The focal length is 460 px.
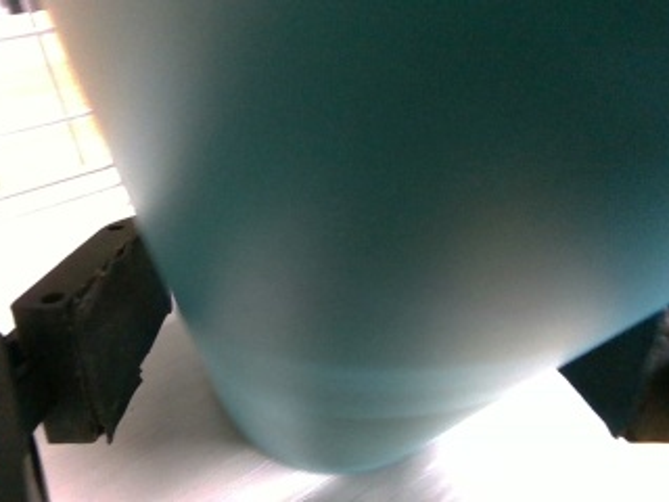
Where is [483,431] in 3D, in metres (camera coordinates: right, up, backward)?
(0.035, -0.043, -0.109)

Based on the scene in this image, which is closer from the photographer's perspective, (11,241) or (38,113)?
(11,241)

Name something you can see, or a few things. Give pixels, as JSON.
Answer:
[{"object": "teal cup", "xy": [412, 210]}]

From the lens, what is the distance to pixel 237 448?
100 millimetres

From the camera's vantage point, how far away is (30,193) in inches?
5.73

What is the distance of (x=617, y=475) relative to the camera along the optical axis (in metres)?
0.108

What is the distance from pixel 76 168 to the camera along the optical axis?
0.525 ft

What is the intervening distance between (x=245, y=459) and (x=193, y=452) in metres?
0.012

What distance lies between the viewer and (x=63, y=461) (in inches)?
3.69

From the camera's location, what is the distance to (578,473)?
106 millimetres

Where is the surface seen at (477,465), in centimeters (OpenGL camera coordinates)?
(3.2, -4.8, -10.4)

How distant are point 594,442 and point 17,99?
23.8 cm

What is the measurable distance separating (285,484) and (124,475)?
3.4 cm

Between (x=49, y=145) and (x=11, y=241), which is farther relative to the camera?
(x=49, y=145)

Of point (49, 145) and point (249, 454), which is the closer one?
point (249, 454)

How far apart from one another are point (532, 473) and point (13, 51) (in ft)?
0.874

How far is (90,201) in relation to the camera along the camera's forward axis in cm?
14.4

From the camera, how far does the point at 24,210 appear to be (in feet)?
0.460
